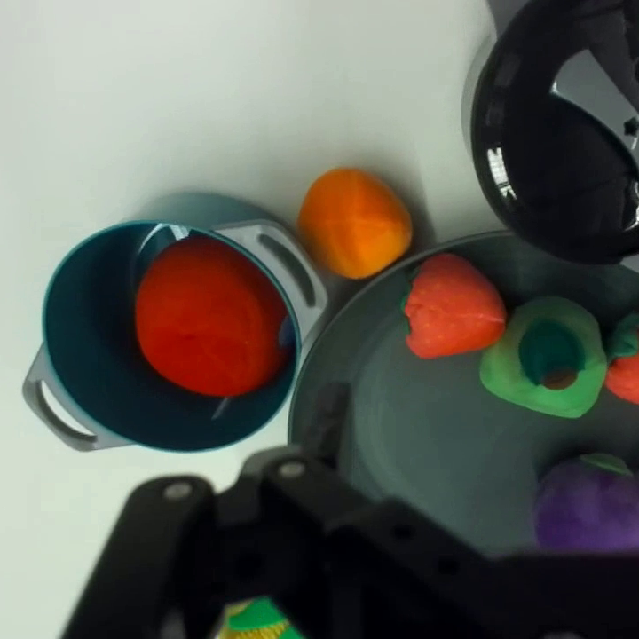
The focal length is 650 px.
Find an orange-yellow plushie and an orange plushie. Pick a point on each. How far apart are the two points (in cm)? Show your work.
Orange-yellow plushie: pixel (356, 224), depth ≈ 31.2 cm
Orange plushie: pixel (209, 314), depth ≈ 29.3 cm
Offset in the image plane ≈ 7.8 cm
Depth offset = 31.2 − 29.3 = 1.9 cm
Total distance = √(offset in the image plane² + depth offset²) = √(7.8² + 1.9²) = 8.0 cm
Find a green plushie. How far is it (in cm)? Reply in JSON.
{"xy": [547, 355], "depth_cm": 29.9}
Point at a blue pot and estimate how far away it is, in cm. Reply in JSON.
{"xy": [86, 320], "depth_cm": 31.5}
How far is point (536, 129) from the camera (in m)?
0.249
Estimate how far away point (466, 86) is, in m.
0.325
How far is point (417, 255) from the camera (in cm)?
32.5
